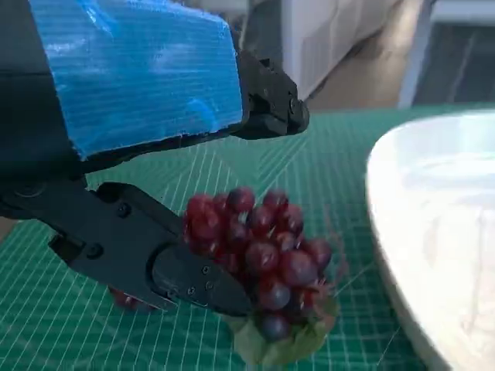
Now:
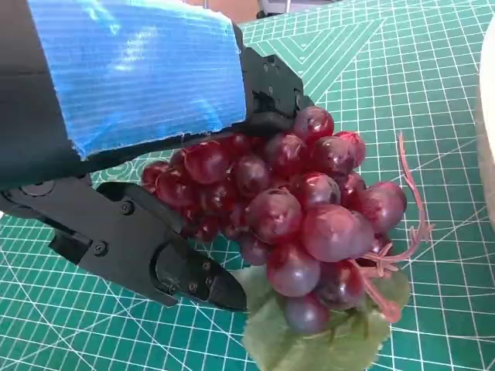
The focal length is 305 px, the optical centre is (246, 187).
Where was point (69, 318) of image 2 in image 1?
[69, 348]
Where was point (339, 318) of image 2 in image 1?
[297, 329]
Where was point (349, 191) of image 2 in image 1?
[298, 244]
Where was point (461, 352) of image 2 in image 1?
[369, 348]
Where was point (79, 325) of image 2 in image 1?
[79, 352]
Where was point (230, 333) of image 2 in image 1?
[215, 349]
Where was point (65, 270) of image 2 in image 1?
[60, 308]
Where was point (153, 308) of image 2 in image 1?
[150, 335]
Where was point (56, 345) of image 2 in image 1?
out of view
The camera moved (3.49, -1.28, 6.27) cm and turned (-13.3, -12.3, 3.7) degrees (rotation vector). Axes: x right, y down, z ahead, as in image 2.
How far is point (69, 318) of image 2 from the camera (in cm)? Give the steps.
In image 1: (69, 348)
Lens distortion: small
Without the rotation = (69, 348) rotated by (13.3, 12.3, -3.7) degrees = (165, 264)
Parallax in x = 165 − 69 = 96 px
Pixels from centre = 165 − 246 = -81 px
Depth = (focal length × move right − pixels from centre × move ahead) / parallax = (305 × 3.49 − (-81) × 6.27) / 96 = (1064.45 − (-507.87)) / 96 = 1572.32 / 96 = 16.4 cm
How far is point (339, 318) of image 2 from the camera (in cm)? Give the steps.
In image 1: (297, 329)
Lens distortion: small
Without the rotation = (297, 329) rotated by (13.3, 12.3, -3.7) degrees = (368, 250)
Parallax in y = 250 − 318 = -68 px
Pixels from centre = 250 − 187 = 63 px
Depth = (focal length × move down − pixels from centre × move ahead) / parallax = (305 × (-1.28) − 63 × 6.27) / (-68) = (-390.4 − 395.01) / (-68) = -785.41 / (-68) = 11.6 cm
